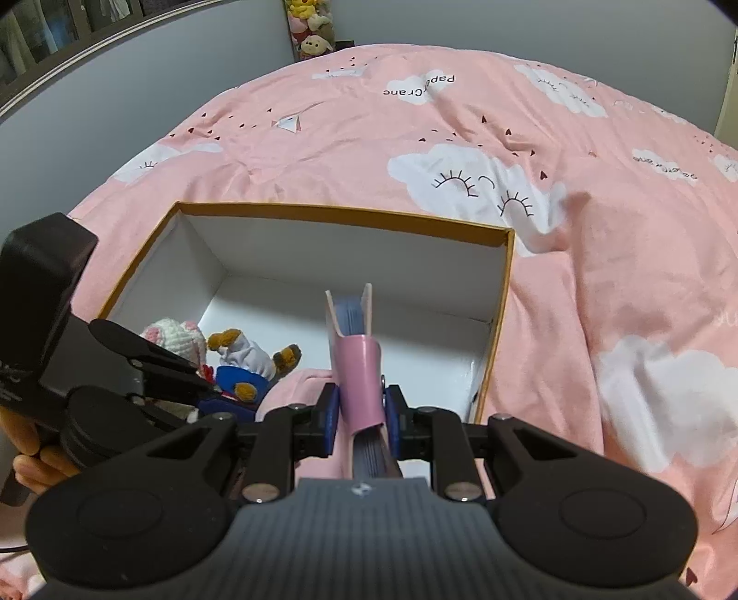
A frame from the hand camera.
Q1. what depth is the surface at <294, 349> at
[mm] Just the number.
A1. 284

Q2. depth check: the surface at <652, 375> vs the surface at <236, 215>, which is farther
A2. surface at <236, 215>

Q3. the surface at <407, 242> or the surface at <242, 229> nearer to camera
A3. surface at <407, 242>

Q4. please estimate depth for the surface at <421, 173>
[mm] Just the number.
A4. 378

Q5. Looking at this photo, what's the depth of the surface at <233, 394>? [mm] Just the number.
A5. 236

